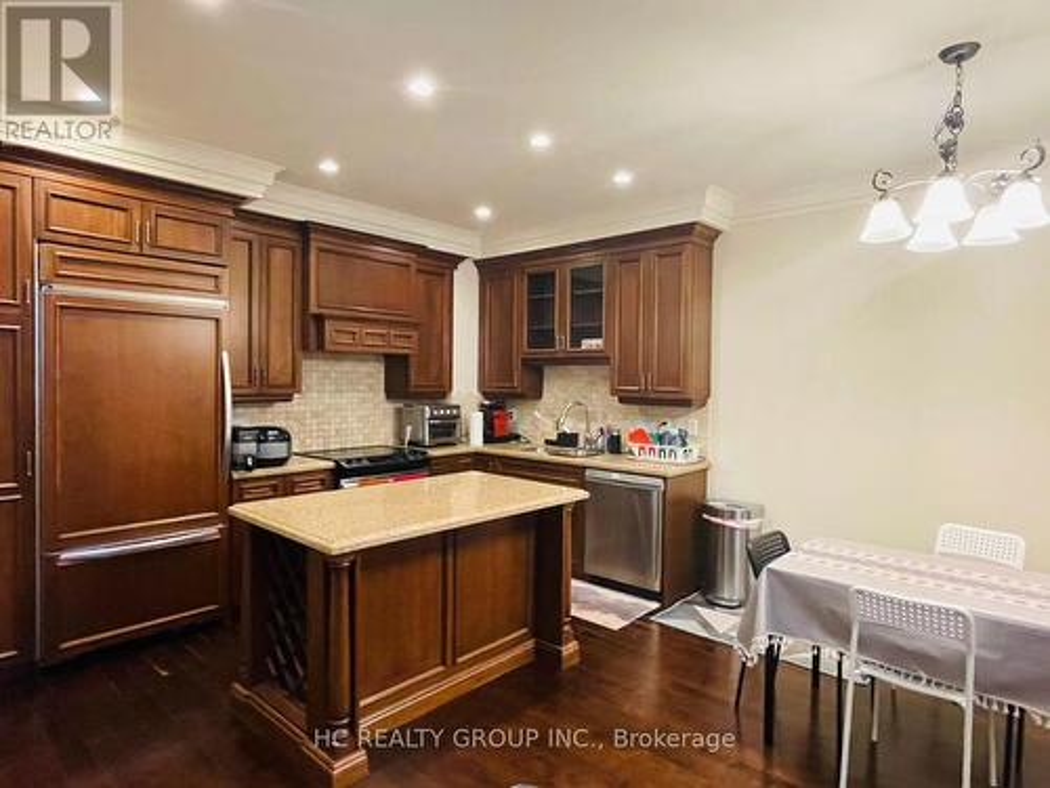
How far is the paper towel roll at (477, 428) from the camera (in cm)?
530.5
